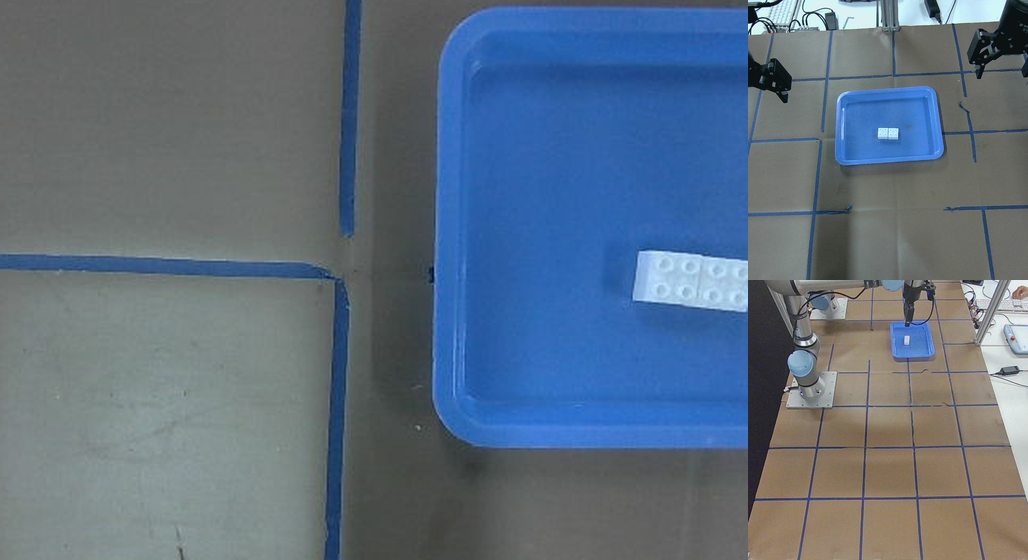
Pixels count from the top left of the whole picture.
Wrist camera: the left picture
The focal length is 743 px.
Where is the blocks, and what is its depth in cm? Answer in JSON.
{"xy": [695, 279], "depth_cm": 46.3}
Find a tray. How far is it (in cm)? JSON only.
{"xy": [463, 415], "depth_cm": 46.3}
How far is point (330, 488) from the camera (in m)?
0.50
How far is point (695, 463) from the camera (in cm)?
49.8
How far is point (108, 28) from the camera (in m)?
0.47
